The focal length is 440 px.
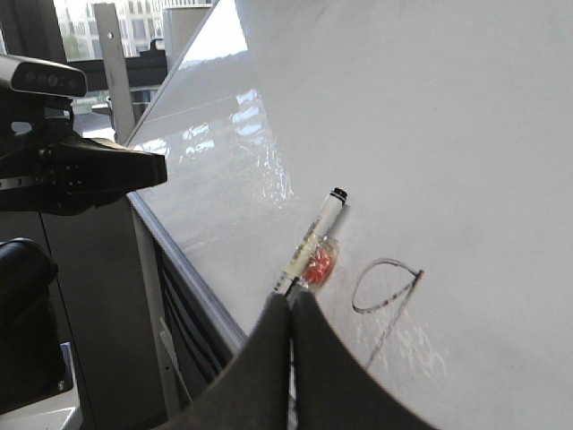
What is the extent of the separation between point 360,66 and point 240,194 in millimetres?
191

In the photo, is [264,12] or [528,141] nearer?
[528,141]

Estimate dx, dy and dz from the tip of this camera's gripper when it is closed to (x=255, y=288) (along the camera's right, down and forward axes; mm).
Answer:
(-33, 45, 292)

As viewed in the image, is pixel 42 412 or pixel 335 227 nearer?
pixel 335 227

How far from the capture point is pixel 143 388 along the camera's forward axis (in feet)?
3.916

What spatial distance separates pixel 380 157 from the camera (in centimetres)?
36.8

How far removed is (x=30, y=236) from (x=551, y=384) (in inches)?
39.34

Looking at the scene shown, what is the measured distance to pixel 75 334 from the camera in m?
1.059

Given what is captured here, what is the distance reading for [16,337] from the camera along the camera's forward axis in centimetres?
42.3

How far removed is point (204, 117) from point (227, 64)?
0.097m

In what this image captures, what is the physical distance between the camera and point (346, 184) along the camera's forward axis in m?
0.383

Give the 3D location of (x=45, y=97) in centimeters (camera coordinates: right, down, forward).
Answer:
(-19.2, -8.5, 34.7)

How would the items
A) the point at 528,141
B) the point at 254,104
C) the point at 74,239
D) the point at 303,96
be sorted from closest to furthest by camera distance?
the point at 528,141 → the point at 303,96 → the point at 254,104 → the point at 74,239

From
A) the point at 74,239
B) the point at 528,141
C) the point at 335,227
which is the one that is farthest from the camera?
the point at 74,239

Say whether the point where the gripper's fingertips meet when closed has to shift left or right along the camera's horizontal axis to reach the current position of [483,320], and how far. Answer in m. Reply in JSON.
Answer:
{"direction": "right", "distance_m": 0.110}

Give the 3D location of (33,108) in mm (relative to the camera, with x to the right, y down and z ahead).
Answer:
(-197, -74, 340)

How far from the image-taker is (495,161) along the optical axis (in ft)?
0.948

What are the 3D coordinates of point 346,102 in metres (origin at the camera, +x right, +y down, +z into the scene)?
(0.056, -0.102, 0.433)

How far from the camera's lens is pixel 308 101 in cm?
48.7

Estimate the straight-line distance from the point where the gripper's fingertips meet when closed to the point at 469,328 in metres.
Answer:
0.177

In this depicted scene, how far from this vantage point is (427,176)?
0.323 meters

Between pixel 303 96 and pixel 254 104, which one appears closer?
pixel 303 96

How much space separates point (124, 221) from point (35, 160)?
0.760 metres

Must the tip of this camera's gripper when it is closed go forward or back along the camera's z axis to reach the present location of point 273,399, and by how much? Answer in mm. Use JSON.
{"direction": "back", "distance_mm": 50}

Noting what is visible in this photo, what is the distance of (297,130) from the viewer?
1.565 ft

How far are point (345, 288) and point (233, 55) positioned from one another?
49.5 cm

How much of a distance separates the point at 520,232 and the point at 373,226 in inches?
4.24
